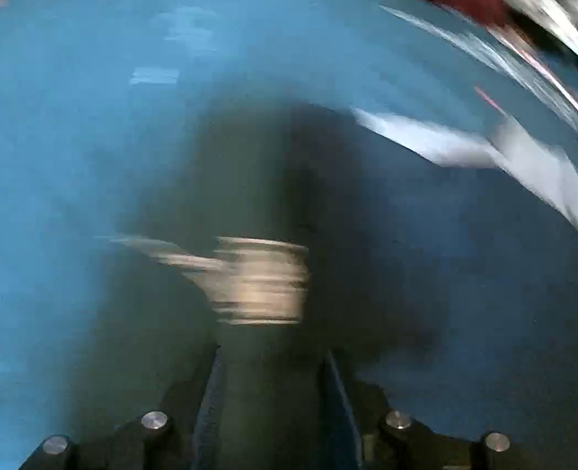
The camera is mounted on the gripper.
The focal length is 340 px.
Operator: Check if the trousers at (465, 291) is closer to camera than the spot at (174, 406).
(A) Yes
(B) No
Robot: (B)
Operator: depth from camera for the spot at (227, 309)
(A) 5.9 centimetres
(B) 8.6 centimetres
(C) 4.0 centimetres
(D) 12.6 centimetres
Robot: (D)
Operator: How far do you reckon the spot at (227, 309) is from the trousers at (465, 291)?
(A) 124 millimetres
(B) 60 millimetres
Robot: (A)
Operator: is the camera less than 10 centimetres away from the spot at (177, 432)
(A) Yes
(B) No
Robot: (A)
